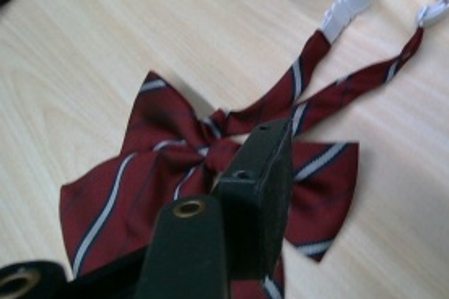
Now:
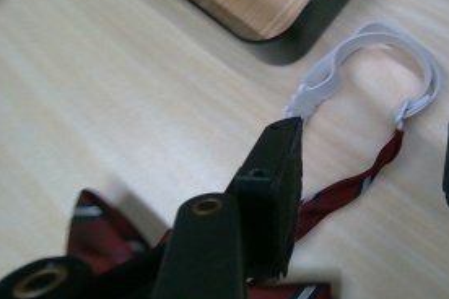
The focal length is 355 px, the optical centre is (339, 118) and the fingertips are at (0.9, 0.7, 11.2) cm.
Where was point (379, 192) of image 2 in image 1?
[402, 83]
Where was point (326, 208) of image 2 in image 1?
[357, 88]
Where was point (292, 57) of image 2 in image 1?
out of view
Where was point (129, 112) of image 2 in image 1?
[190, 27]
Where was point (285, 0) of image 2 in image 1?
out of view
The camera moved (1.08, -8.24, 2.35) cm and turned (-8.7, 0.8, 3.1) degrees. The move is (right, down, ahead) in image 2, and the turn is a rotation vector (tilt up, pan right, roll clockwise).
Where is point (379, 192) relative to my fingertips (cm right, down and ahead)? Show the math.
Same point in image 1: (402, 83)
Lens distortion: small
Without the rotation = (402, 83) rotated by (8.7, -0.8, -3.1) degrees = (395, 24)
Shift in y = 24 − 192 = -168 px
Pixels from centre = 24 − 118 = -94 px
Depth = (focal length × move down − pixels from centre × move ahead) / shift = (355 × (-8.24) − (-94) × 2.35) / (-168) = (-2925.2 − (-220.9)) / (-168) = -2704.3 / (-168) = 16.1 cm
Right of the camera = (x − centre x) × depth / focal length = (379 − 339) × 16.1 / 355 = 1.8 cm
Down from the camera = (y − centre y) × depth / focal length = (192 − 118) × 16.1 / 355 = 3.4 cm
Offset = (right, down, depth) − fingertips = (1.8, 3.4, 16.1) − (0.9, 0.7, 11.2) = (0.9, 2.7, 4.9) cm
Between the fingers? no
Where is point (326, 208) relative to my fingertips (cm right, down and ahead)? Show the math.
Same point in image 1: (357, 88)
Lens distortion: small
Without the rotation = (357, 88) rotated by (8.7, -0.8, -3.1) degrees = (349, 32)
Shift in y = 32 − 208 = -176 px
Pixels from centre = 32 − 118 = -86 px
Depth = (focal length × move down − pixels from centre × move ahead) / shift = (355 × (-8.24) − (-86) × 2.35) / (-176) = (-2925.2 − (-202.1)) / (-176) = -2723.1 / (-176) = 15.5 cm
Right of the camera = (x − centre x) × depth / focal length = (326 − 339) × 15.5 / 355 = -0.6 cm
Down from the camera = (y − centre y) × depth / focal length = (208 − 118) × 15.5 / 355 = 3.9 cm
Offset = (right, down, depth) − fingertips = (-0.6, 3.9, 15.5) − (0.9, 0.7, 11.2) = (-1.5, 3.2, 4.3) cm
Between the fingers? no
